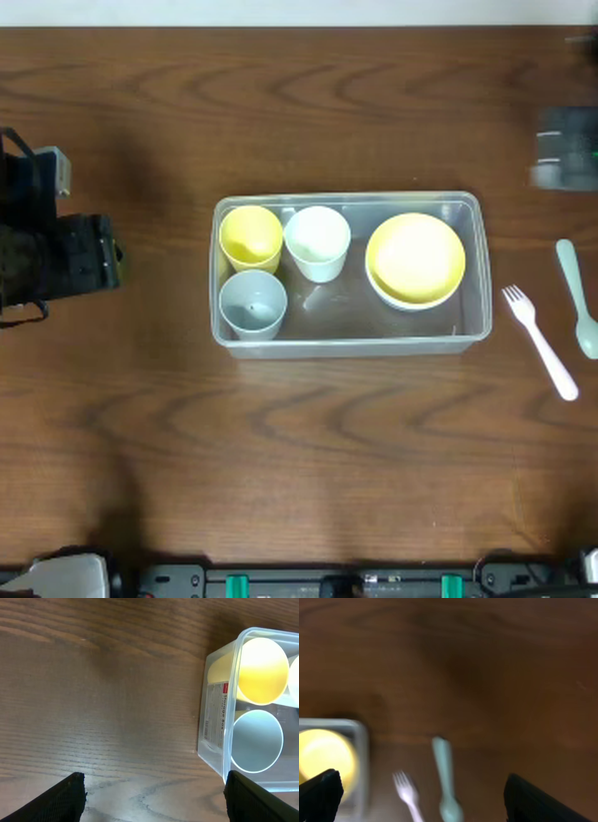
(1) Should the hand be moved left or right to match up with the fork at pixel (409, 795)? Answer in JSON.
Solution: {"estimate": "left"}
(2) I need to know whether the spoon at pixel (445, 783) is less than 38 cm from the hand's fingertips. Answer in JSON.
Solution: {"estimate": true}
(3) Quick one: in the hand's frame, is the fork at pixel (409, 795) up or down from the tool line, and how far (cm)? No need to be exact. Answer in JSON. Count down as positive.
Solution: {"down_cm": 22}
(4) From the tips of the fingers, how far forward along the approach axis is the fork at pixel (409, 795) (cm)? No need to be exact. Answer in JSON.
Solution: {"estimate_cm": 20}
